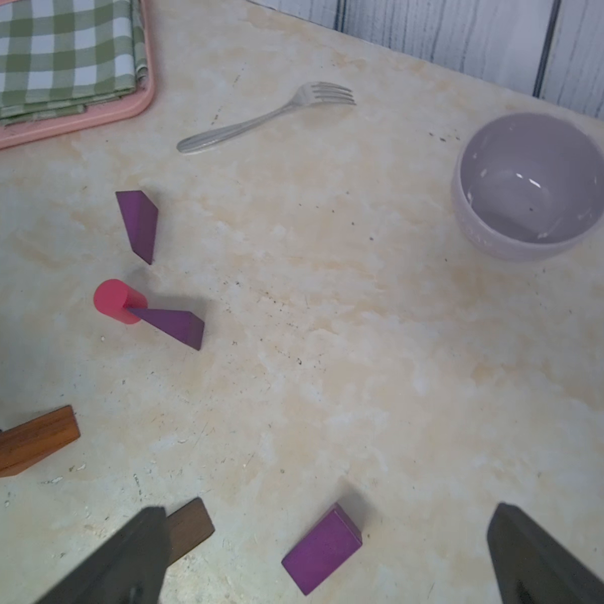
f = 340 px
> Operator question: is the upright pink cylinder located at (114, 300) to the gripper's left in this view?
Yes
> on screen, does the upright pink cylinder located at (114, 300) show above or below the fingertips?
Above
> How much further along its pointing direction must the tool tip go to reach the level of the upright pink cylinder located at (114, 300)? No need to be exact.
~20 centimetres
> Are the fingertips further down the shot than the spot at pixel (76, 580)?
No
